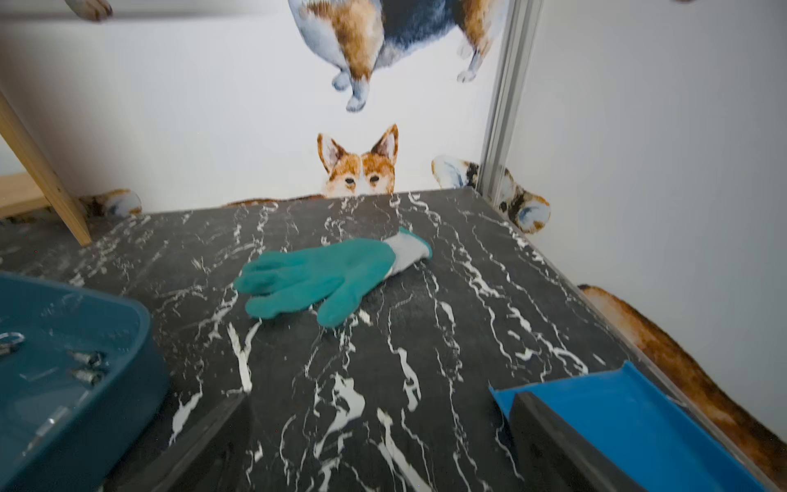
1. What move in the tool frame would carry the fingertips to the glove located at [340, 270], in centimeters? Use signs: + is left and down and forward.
[5.0, 7.3, 20.7]
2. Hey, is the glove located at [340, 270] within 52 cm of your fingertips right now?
yes
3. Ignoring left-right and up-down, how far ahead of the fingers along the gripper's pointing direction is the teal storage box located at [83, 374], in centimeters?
9.9
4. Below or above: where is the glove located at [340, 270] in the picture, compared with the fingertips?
above
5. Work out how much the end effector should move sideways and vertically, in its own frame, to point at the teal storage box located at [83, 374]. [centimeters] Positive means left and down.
[25.5, 10.5]
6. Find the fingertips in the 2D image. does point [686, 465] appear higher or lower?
lower
